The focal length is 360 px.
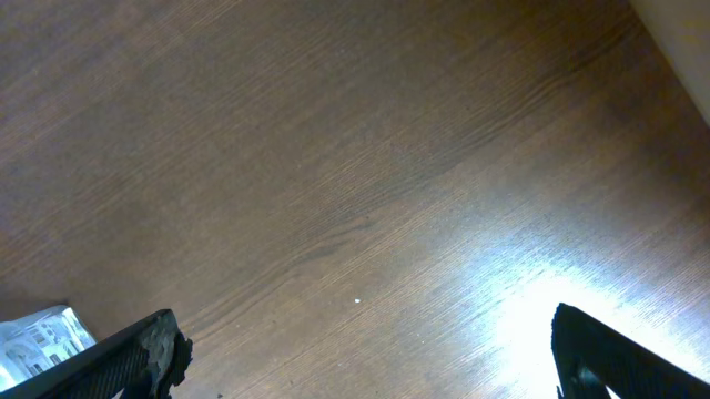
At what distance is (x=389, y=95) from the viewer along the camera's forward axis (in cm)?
38.4

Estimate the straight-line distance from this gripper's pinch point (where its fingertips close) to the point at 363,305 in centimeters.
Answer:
30.4

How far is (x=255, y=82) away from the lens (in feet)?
1.251

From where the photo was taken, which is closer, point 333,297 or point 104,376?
point 104,376

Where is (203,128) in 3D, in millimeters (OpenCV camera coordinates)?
(-157, -74, 380)

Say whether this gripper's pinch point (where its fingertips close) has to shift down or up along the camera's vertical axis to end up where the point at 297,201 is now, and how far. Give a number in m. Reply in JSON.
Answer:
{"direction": "up", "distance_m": 0.032}

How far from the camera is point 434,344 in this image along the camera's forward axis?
1.281 ft

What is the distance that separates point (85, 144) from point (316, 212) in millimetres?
254

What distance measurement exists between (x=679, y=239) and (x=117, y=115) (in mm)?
626

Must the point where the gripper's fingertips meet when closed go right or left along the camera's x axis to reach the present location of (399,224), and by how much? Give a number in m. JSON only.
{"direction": "right", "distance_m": 0.052}

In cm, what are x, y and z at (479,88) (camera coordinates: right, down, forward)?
(13.8, -11.8, 38.6)

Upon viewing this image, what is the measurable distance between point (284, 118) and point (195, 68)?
0.108 metres

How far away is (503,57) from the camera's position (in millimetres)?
386

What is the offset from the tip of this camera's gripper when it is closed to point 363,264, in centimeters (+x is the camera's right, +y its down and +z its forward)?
(1.3, 3.6, 29.2)

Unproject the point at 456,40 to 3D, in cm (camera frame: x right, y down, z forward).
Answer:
(11.2, -16.9, 38.5)

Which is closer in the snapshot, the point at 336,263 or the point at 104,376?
the point at 104,376

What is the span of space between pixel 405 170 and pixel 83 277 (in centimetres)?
36.2

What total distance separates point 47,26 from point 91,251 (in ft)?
0.792

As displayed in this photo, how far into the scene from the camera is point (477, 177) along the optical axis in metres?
0.388

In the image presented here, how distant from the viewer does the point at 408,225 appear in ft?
1.270

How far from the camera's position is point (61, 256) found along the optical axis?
0.378 meters

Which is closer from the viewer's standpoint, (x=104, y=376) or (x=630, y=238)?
(x=104, y=376)

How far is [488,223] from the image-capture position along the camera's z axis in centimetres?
38.9

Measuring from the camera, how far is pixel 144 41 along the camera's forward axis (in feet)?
1.239

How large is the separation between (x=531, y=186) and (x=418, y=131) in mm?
137
